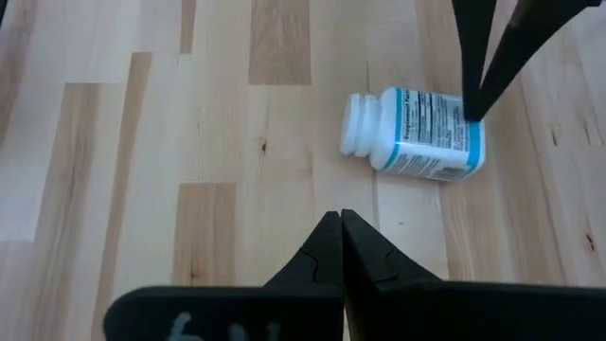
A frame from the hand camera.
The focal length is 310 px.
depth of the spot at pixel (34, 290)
about 18.4 cm

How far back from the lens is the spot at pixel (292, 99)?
about 22.5 cm

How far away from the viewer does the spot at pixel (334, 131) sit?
about 22.1 cm

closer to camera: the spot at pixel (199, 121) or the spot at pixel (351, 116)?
the spot at pixel (351, 116)

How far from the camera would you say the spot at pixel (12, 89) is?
about 21.6 cm

